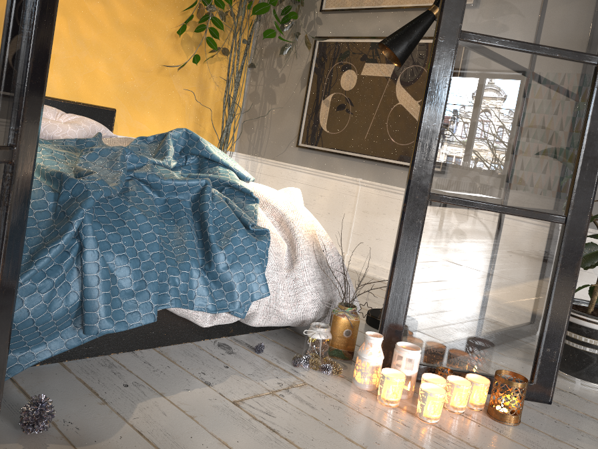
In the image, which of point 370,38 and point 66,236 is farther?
point 370,38

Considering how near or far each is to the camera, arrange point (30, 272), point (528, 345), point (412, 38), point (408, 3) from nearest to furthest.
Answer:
point (30, 272), point (528, 345), point (412, 38), point (408, 3)

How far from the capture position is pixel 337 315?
7.22 feet

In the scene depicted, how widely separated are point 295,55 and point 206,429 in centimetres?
333

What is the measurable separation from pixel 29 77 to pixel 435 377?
151 centimetres

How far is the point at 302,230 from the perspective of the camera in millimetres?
2342

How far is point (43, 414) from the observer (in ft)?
4.50

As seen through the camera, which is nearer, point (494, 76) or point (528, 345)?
point (494, 76)

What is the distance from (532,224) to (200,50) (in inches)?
122

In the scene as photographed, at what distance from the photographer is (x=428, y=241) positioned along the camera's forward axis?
2.04 metres

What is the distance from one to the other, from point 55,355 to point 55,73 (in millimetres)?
2535

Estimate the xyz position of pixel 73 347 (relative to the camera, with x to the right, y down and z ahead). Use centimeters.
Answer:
(-64, 34, 171)

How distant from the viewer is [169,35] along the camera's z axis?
417 centimetres

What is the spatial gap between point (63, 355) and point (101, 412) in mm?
321

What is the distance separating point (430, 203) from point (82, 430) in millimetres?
1256

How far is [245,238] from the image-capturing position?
6.75 ft

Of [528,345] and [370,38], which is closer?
[528,345]

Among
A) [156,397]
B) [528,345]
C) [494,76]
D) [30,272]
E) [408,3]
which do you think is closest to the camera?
[30,272]

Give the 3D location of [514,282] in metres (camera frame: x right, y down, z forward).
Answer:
(0.75, 0.20, 2.06)

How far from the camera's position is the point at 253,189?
8.16ft

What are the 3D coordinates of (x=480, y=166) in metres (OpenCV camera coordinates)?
(0.62, -0.20, 2.01)

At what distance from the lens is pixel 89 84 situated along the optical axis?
3.85 metres

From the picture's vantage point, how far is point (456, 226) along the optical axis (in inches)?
80.1
